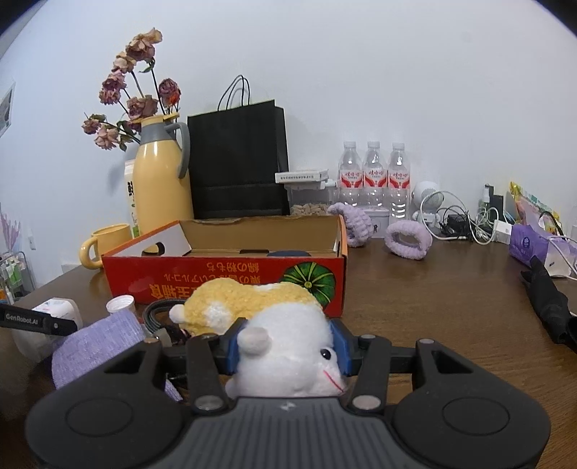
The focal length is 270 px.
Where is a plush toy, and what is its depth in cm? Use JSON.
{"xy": [219, 302], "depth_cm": 15.9}
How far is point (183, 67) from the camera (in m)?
0.627
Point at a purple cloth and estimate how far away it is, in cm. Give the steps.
Location: (357, 222)
Opposite edges: (340, 202), (365, 242)
Span in the image = √((365 − 340)² + (242 − 202)²) = 47 px
Physical span ≈ 9.0 cm
Depth = focal length × physical span / span in the image = 270 × 9.0 / 47 = 51.7 cm
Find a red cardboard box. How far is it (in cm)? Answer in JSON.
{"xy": [181, 274], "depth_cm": 28.7}
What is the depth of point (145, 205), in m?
0.512
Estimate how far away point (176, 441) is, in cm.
4.1
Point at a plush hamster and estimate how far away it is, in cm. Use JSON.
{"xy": [285, 346], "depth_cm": 9.9}
